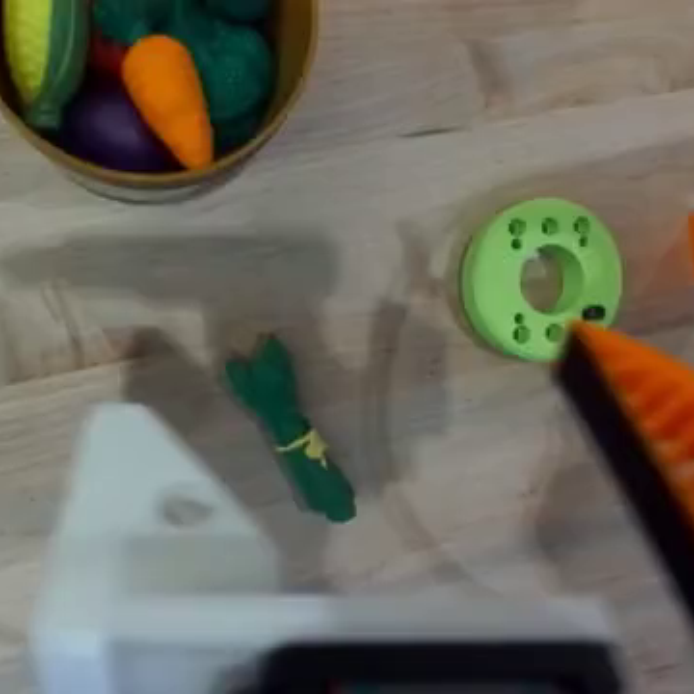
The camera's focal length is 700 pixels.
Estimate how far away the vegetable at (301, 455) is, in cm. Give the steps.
Real size ~ 10.3 cm
Edges: (250, 353), (335, 522)
Size in pixels = sqrt((335 - 250)**2 + (522 - 353)**2) = 189 px
Depth = focal length * real size / size in pixels = 700 * 10.3 / 189 = 38.1 cm
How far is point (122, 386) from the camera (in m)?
0.371
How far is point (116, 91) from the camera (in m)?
0.315
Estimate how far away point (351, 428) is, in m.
0.389
